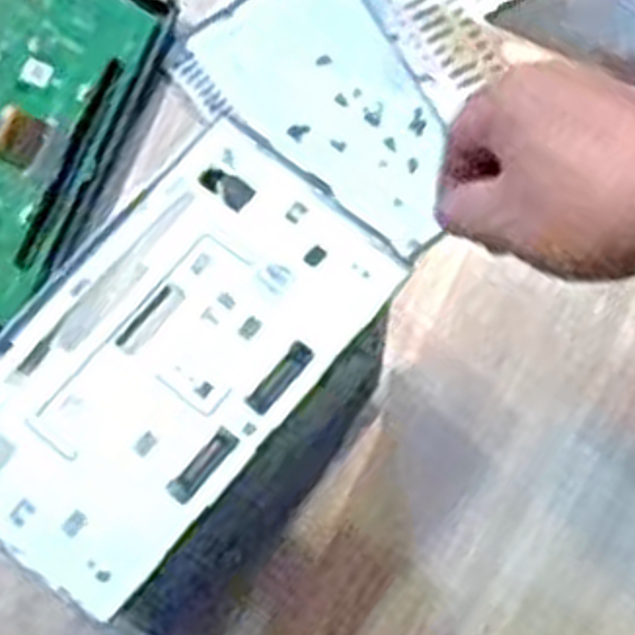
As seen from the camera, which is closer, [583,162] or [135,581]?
[583,162]

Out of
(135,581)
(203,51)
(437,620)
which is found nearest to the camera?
(135,581)

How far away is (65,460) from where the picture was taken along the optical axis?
1.900 ft

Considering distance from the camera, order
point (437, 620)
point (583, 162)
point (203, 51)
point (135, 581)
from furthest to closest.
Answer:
point (203, 51)
point (437, 620)
point (135, 581)
point (583, 162)

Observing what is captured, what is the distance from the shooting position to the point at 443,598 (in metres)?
0.721

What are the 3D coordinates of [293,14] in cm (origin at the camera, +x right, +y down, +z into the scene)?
(-1.4, -17.3, 80.5)

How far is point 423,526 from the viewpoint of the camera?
72.7 cm

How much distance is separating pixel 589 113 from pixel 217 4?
38.5cm

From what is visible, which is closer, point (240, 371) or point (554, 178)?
point (554, 178)

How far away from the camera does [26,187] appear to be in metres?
0.761

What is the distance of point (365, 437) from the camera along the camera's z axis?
73.1 cm

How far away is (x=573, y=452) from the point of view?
0.738 m

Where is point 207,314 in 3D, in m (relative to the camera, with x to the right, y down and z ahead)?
(-0.047, -0.001, 0.598)

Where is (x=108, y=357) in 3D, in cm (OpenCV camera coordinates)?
(-8.8, 1.7, 59.3)

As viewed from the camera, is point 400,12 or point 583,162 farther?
point 400,12

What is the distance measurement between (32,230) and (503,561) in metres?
0.304

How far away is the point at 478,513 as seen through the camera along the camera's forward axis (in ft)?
2.394

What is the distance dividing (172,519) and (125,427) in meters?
0.043

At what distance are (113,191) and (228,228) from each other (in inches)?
7.06

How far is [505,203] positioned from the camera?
486 mm

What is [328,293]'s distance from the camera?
0.600 m

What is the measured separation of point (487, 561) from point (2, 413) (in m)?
0.273

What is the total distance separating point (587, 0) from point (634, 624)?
35.0cm
